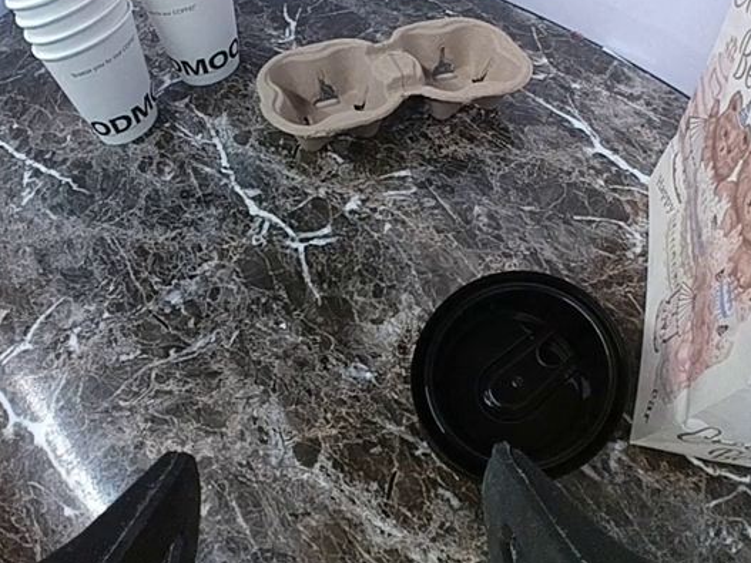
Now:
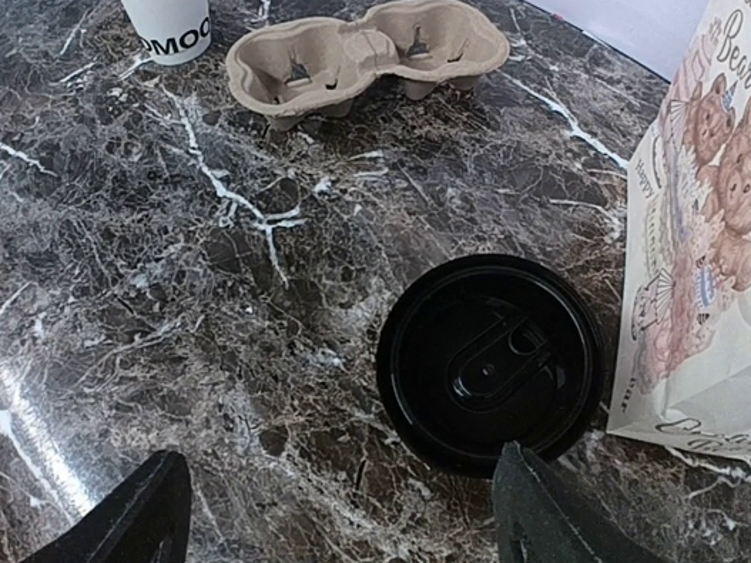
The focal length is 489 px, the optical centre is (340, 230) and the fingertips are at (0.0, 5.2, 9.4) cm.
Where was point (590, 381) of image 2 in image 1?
[614, 392]
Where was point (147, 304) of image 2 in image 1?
[182, 320]
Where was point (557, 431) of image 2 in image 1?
[582, 441]
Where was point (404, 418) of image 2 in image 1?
[437, 429]
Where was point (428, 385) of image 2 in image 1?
[459, 397]
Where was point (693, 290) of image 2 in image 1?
[712, 302]
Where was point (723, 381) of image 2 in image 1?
[741, 390]
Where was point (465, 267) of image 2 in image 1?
[494, 283]
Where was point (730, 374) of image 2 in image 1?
[748, 383]
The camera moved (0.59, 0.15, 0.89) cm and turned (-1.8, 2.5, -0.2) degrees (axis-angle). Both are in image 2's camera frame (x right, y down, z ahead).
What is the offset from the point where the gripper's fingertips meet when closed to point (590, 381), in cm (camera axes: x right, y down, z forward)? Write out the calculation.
Same point in image 1: (614, 392)
Lens distortion: too large to triangulate
Estimated depth ≈ 16.2 cm
Right of the camera ≈ 9.4 cm
Down from the camera ≈ 5.7 cm
From the fingertips = (right, down, depth) − fingertips = (9.4, 5.7, 16.2) − (0.0, 5.2, 9.4) = (9.4, 0.5, 6.8) cm
Is that point where the fingertips would close? no
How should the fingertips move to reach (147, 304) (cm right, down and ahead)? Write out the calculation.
Same point in image 1: (182, 320)
Lens distortion: too large to triangulate
Estimated depth ≈ 28.8 cm
Right of the camera ≈ -12.1 cm
Down from the camera ≈ 4.6 cm
From the fingertips = (right, down, depth) − fingertips = (-12.1, 4.6, 28.8) − (0.0, 5.2, 9.4) = (-12.1, -0.6, 19.4) cm
Is that point where the fingertips would close? no
